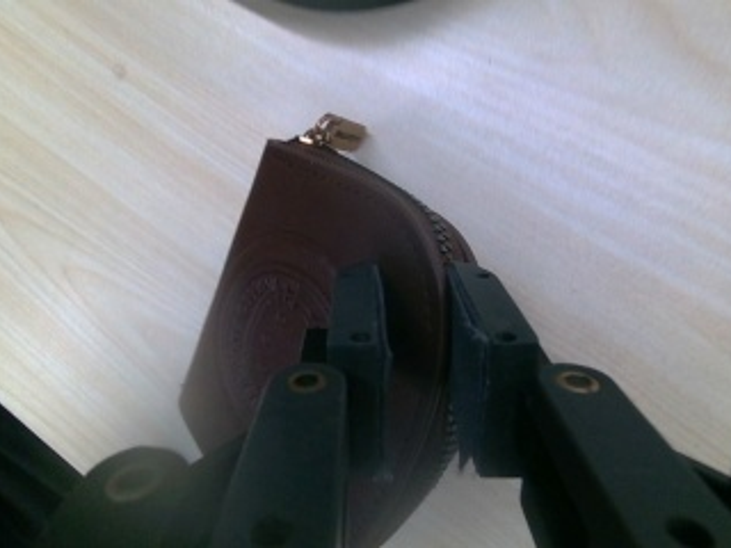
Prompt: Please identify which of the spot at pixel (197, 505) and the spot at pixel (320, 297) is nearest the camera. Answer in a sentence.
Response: The spot at pixel (197, 505) is nearer the lens.

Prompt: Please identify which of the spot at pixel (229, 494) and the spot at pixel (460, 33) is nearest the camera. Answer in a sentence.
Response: The spot at pixel (229, 494) is nearer the lens.

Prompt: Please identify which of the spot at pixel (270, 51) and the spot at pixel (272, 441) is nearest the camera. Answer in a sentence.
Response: The spot at pixel (272, 441) is nearer the lens.

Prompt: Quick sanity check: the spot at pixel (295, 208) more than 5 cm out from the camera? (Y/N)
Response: Y

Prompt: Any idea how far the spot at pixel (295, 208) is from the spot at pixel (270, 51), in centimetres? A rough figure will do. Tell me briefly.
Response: Around 7 cm, point to point.

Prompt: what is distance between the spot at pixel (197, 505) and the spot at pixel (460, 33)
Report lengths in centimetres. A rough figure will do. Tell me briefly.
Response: About 15 cm, straight-line.

